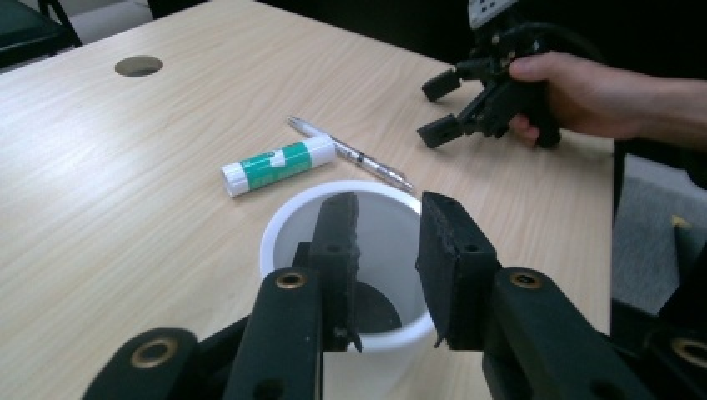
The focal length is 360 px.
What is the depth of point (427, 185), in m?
0.332
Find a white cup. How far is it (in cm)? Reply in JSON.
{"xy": [362, 375], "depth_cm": 21.6}
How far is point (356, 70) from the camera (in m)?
0.458
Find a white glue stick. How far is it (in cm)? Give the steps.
Location: (274, 165)
Endpoints: (226, 182), (333, 146)
Apparent size = sqrt((333 - 226)^2 + (182 - 146)^2) = 113 px
Physical size: about 9.5 cm
Depth = focal length * physical size / apparent size = 360 * 9.5 / 113 = 30.3 cm
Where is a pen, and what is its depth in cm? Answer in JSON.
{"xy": [384, 170], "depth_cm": 32.4}
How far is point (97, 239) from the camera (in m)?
0.259
